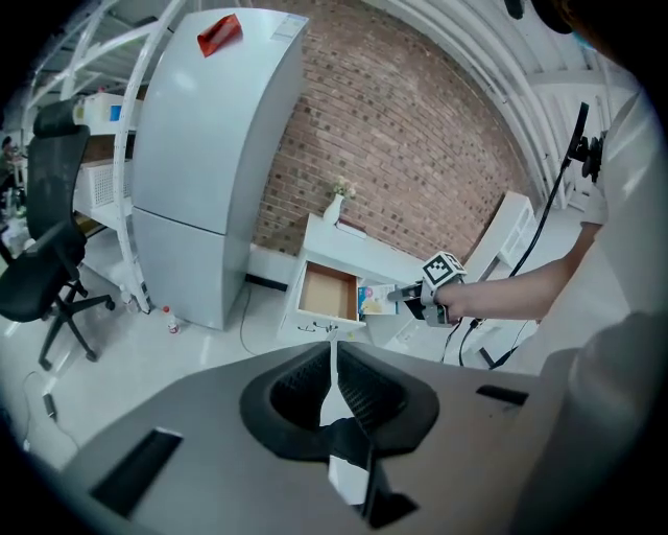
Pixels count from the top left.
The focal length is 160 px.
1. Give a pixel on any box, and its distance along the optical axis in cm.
(x=375, y=299), 46.9 cm
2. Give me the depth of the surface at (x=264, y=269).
134.6 cm.
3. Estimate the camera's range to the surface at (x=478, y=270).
147.5 cm.
